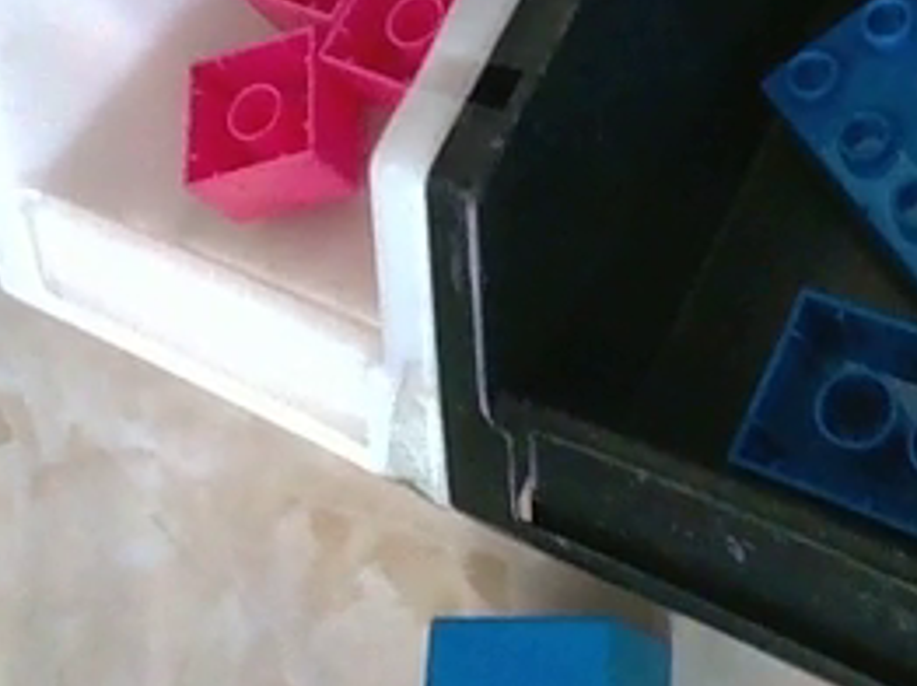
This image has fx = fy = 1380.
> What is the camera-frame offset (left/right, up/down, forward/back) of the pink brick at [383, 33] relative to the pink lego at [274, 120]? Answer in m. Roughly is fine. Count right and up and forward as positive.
+0.02, +0.02, +0.01
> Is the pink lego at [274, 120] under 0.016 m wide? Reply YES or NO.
NO.
